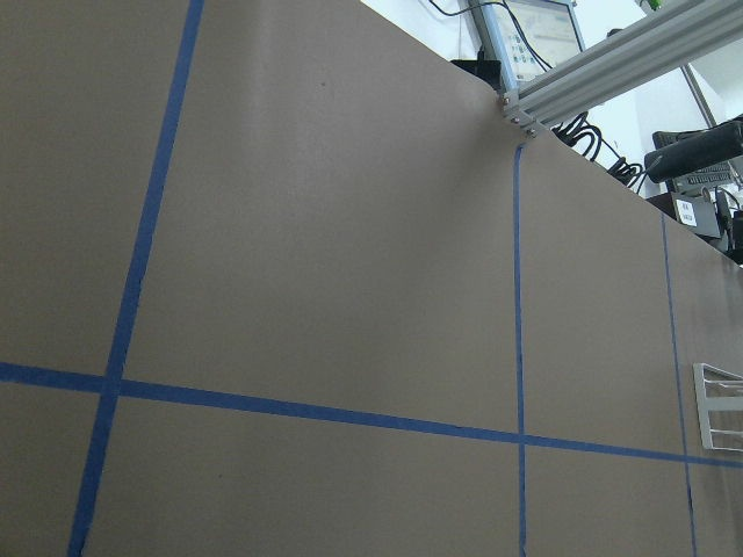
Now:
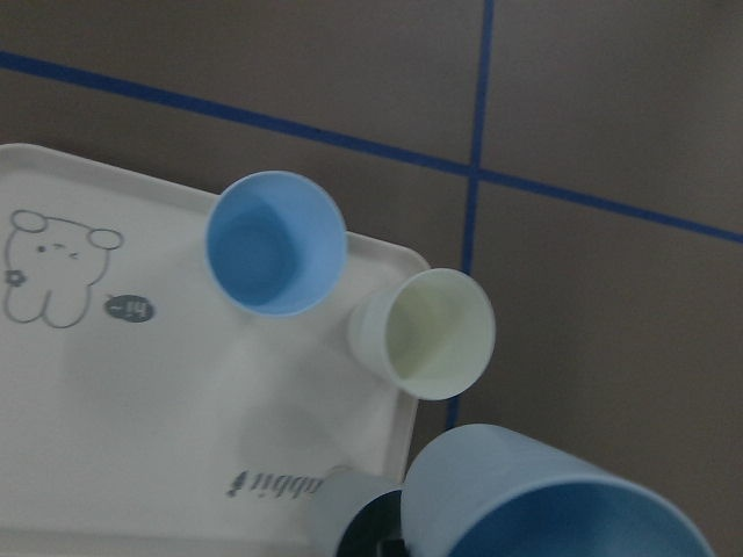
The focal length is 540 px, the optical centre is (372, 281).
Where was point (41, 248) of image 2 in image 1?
out of view
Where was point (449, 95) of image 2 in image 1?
[85, 281]
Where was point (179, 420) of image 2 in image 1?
out of view
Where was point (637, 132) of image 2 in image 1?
[361, 321]
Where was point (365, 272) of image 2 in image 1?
out of view
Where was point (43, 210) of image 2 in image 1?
out of view
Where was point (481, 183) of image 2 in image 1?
[123, 400]
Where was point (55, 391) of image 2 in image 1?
out of view
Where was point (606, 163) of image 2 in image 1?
[318, 359]
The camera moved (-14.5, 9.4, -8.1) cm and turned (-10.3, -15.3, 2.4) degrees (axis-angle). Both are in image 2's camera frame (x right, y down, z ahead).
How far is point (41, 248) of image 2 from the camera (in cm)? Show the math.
Same point in image 1: out of view, so can't triangulate
Depth ≈ 31.2 cm
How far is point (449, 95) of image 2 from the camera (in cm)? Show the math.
Same point in image 1: (85, 281)
Lens distortion: small
Without the rotation = (85, 281) rotated by (10.3, 15.3, -2.4) degrees = (246, 195)
Parallax in x = 246 − 449 = -203 px
Pixels from centre = 246 − 372 = -126 px
Depth = (focal length × move right − pixels from centre × move ahead) ÷ parallax = (540 × (-14.5) − (-126) × (-8.1)) ÷ (-203) = (-7830 − 1020.6) ÷ (-203) = -8850.6 ÷ (-203) = 43.6 cm
